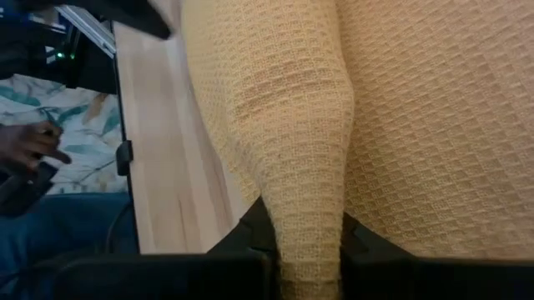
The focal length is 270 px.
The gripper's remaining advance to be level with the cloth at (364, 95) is 18 millimeters.
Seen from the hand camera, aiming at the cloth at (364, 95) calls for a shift up.
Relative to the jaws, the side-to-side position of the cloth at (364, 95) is 30 millimeters right.
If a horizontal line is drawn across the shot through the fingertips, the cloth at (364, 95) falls above it.
